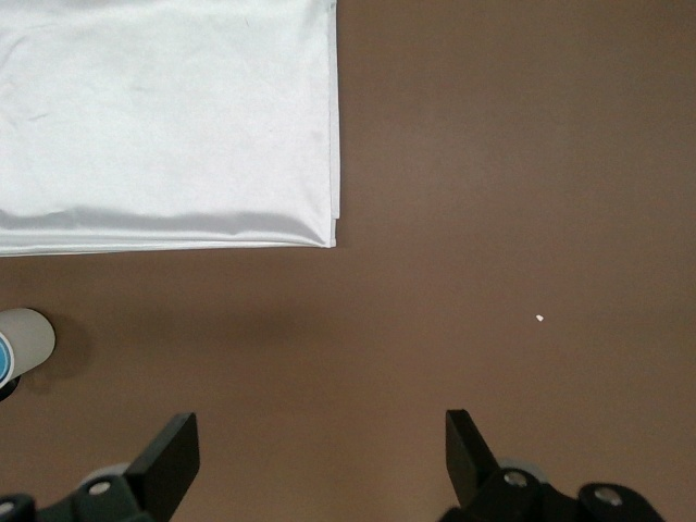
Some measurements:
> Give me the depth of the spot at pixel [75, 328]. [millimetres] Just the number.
592
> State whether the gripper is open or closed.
The gripper is open.
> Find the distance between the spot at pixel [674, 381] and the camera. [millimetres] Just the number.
601
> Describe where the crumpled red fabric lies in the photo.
The fabric is not red or crumpled; it is white, neatly folded, and lies at the upper left.
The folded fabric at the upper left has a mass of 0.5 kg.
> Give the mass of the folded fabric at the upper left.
0.5 kg
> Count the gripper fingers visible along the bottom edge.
Two fingers
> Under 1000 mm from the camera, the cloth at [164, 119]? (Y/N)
Y
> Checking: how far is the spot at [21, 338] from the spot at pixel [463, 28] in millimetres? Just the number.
692
